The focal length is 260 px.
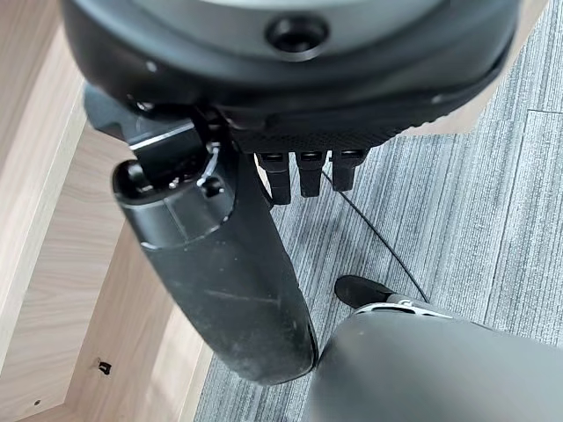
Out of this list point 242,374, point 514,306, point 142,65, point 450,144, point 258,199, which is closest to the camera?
point 142,65

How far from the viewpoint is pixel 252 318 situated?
0.084 metres

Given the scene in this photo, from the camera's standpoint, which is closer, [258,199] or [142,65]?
[142,65]

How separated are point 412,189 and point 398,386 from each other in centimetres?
57.5

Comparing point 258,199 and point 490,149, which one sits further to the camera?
point 490,149

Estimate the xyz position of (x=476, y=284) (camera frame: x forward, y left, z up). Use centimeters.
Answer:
(51.2, -37.7, -12.3)

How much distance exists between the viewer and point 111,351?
25.65 inches

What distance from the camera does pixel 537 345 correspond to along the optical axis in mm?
87

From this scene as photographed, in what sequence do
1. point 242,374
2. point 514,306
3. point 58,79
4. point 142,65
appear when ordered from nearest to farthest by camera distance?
point 142,65, point 242,374, point 58,79, point 514,306

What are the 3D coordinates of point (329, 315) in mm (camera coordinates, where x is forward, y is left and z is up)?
(580, -107, -207)

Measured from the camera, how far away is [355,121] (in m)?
0.058

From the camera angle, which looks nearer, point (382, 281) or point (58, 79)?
point (58, 79)

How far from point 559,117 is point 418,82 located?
2.392ft

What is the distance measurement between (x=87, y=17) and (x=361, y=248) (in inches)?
23.08

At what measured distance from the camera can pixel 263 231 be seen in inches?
3.05

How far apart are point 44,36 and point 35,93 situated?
79 mm

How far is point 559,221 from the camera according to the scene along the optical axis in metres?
0.489

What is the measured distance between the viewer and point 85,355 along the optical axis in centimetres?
67.1

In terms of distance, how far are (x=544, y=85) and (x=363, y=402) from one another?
77.0 cm

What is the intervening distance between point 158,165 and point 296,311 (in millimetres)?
67

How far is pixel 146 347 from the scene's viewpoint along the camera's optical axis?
625 mm

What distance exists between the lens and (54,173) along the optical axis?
270mm

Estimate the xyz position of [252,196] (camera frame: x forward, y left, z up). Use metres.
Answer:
(0.072, 0.008, 0.006)
